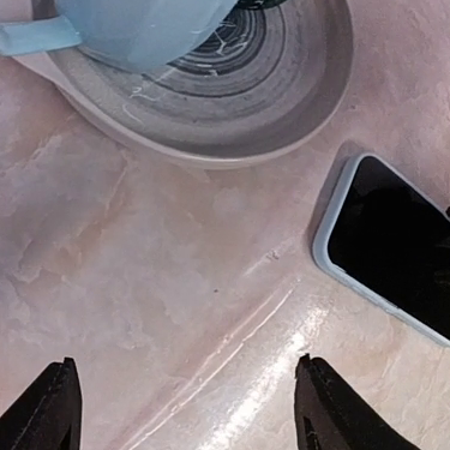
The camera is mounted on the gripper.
To approach the light blue phone case at pixel [349, 171], should a gripper at the image's centre head right or left in the picture?
Right

Would a gripper entering from the left border of the photo reach the light blue phone case at pixel [349, 171] sooner than one entering from the right border?
No

